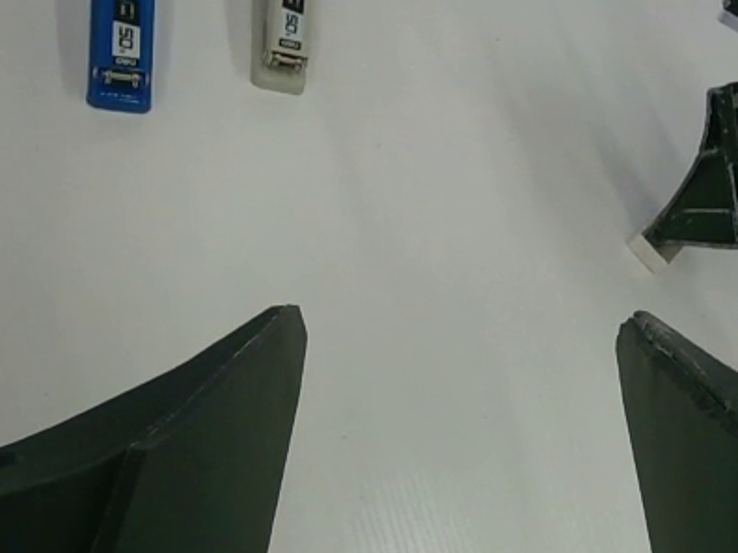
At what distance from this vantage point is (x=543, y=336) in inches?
17.30

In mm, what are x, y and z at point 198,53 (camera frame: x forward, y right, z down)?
(443, -101, -134)

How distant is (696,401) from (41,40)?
1.354 ft

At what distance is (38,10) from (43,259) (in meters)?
0.15

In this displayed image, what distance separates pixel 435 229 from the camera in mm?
445

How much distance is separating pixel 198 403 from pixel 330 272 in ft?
1.02

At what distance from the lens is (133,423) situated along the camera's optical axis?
0.301ft

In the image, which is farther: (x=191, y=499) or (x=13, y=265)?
(x=13, y=265)

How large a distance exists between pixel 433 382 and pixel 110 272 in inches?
6.83

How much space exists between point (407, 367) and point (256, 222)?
0.11 metres

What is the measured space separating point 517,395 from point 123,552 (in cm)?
35.6

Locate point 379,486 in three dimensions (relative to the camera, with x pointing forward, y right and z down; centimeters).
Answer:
(36.7, 0.6, 10.4)

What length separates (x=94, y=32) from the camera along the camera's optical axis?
392mm

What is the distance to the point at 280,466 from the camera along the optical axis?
0.14 meters

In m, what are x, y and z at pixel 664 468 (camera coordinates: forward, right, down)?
(0.113, 0.047, 0.031)

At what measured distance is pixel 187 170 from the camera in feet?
1.33

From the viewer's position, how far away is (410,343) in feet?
1.33

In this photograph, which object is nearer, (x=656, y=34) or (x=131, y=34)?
(x=131, y=34)

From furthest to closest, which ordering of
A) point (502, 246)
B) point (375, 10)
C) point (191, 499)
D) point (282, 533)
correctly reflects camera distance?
point (375, 10) > point (502, 246) > point (282, 533) > point (191, 499)

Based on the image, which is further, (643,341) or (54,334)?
(54,334)

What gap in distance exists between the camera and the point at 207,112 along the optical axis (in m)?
0.43

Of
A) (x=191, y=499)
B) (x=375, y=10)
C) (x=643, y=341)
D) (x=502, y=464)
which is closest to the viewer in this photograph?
(x=191, y=499)

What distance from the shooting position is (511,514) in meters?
0.38
